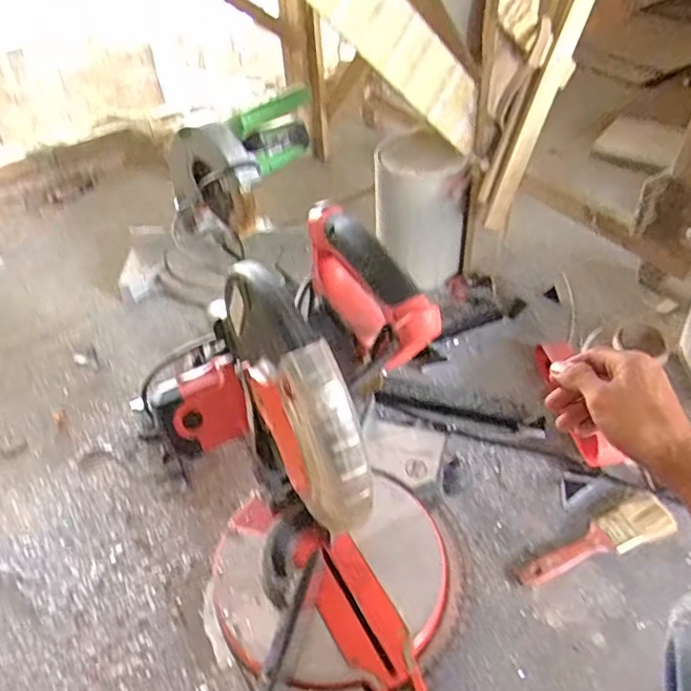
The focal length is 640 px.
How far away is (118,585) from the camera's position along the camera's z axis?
0.80 meters

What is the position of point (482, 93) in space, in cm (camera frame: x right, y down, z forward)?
(20.2, -37.0, 94.1)

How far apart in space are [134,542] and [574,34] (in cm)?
91.8

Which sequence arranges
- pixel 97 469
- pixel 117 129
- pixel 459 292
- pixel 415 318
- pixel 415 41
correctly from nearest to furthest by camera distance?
pixel 415 318, pixel 415 41, pixel 97 469, pixel 459 292, pixel 117 129

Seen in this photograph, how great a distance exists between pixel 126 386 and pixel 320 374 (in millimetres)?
645

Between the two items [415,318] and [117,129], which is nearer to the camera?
[415,318]

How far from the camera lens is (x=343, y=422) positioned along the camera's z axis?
1.646 ft

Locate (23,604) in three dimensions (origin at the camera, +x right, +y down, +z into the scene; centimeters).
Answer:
(-39.5, 31.8, 78.5)

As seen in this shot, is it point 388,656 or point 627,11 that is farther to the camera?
point 627,11

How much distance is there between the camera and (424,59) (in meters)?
0.85

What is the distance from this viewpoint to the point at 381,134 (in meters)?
1.61

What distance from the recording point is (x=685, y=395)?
1.00 metres

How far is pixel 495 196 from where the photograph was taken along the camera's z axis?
101.7 cm

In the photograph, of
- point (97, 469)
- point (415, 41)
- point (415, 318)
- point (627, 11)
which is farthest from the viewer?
point (627, 11)

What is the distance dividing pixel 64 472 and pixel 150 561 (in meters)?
0.21

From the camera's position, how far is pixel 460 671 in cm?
70.7

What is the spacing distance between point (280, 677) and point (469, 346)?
0.61m

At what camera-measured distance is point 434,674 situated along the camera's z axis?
66.0 centimetres

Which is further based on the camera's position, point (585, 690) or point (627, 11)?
point (627, 11)

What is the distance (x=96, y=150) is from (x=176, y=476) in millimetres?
870

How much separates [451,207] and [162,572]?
2.325 feet

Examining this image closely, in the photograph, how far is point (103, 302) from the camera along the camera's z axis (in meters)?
1.16

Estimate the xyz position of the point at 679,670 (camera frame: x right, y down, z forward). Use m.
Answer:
(0.226, 0.220, 0.432)
